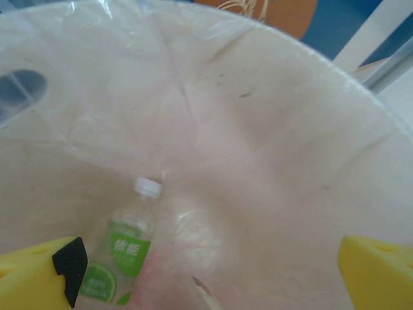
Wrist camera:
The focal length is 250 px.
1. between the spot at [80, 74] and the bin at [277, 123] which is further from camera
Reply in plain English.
The bin at [277, 123], it's more distant.
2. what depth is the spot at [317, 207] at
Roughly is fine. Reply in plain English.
Looks like 197 millimeters.
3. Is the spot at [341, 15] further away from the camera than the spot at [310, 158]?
yes
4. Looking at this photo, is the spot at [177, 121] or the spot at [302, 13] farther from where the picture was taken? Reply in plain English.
The spot at [302, 13] is further away.
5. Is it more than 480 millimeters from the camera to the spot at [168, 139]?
no
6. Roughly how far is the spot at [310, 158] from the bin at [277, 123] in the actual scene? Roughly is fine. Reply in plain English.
Around 37 millimeters, point to point.
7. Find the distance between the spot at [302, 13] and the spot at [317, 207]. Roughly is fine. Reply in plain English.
About 173 millimeters apart.
